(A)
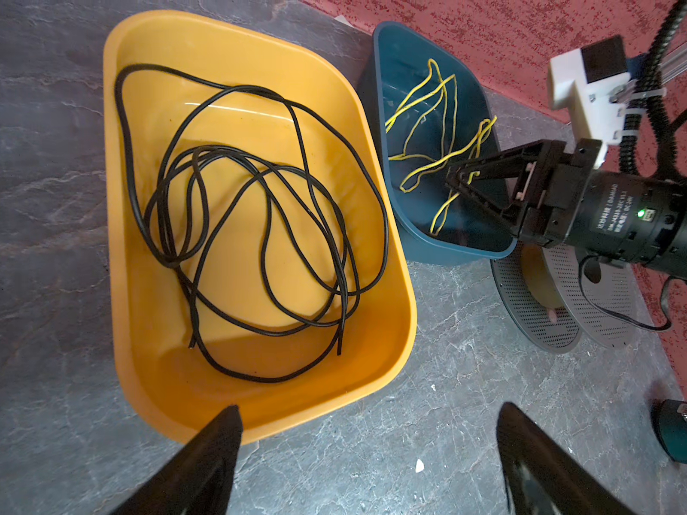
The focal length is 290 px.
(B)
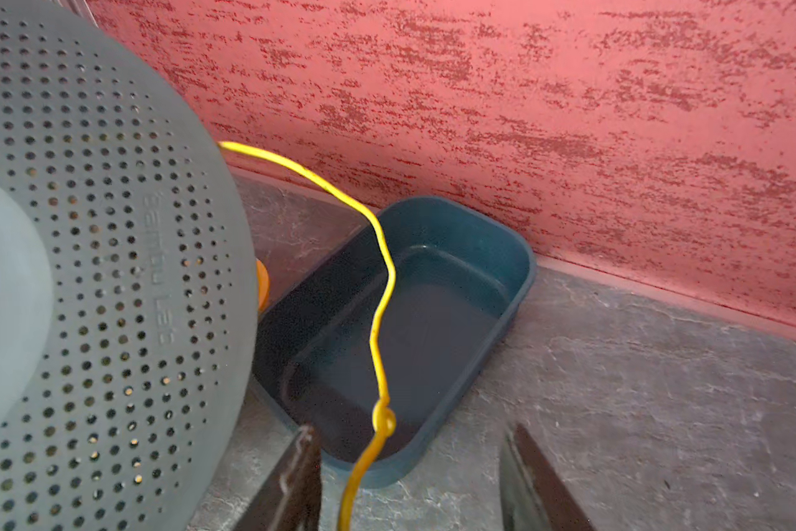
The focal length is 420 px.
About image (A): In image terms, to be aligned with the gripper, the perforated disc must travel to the left.
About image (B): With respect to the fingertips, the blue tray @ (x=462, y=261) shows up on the right side of the frame.
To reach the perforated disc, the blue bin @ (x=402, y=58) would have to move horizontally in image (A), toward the right.
